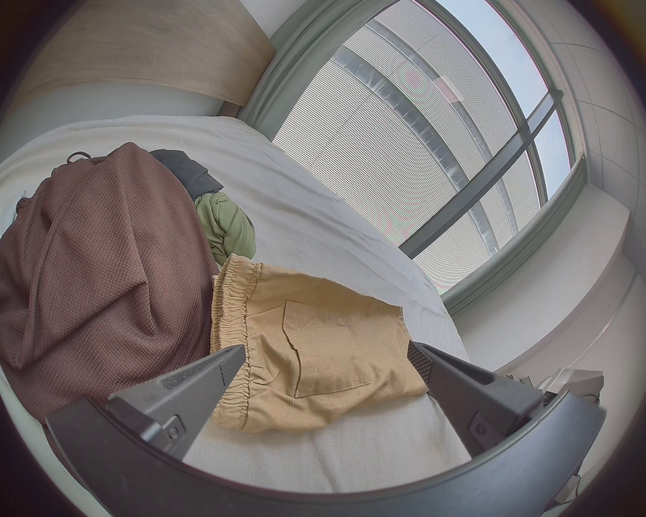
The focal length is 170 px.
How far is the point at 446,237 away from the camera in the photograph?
1.282 meters

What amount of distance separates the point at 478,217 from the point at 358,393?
5.642 feet

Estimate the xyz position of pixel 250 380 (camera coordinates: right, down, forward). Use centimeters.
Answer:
(-6.2, 10.4, 12.3)

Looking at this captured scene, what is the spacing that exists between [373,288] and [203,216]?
17.36 inches

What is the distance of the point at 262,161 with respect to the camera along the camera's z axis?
0.568 metres

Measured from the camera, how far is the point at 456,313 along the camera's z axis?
1.639 metres

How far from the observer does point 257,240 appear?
305mm

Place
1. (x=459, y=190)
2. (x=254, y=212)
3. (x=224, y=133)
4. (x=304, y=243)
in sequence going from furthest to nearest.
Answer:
1. (x=459, y=190)
2. (x=224, y=133)
3. (x=304, y=243)
4. (x=254, y=212)

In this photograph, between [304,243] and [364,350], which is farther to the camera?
[304,243]

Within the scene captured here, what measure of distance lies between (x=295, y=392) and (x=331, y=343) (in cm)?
8.8

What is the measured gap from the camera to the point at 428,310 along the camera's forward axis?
0.755 m

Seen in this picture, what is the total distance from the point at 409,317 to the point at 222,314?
0.568 m

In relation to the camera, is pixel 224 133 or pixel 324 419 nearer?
pixel 324 419

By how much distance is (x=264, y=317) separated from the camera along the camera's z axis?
173 mm

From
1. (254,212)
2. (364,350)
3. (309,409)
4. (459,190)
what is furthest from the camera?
(459,190)

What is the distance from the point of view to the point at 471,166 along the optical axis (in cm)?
103.1

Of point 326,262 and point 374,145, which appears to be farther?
point 374,145

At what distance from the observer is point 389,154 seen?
1042mm

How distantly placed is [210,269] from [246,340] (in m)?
0.108

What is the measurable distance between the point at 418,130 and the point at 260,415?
1.479 metres

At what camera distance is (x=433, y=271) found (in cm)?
148.7

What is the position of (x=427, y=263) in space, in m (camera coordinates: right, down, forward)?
(0.949, 0.043, 1.438)

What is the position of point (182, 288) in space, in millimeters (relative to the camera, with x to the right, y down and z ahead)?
(-138, 29, 141)
